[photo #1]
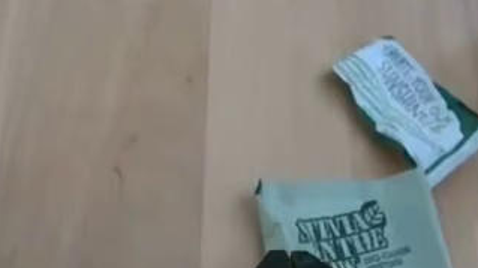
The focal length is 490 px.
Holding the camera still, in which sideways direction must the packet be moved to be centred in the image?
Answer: left
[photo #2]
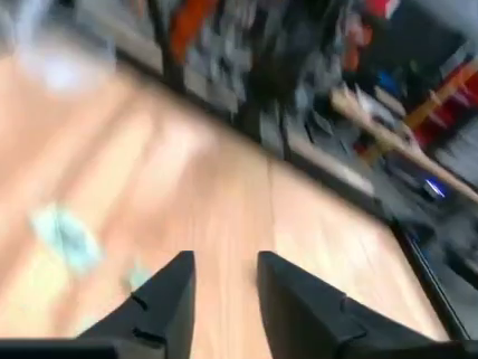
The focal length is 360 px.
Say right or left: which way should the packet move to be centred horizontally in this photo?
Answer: right
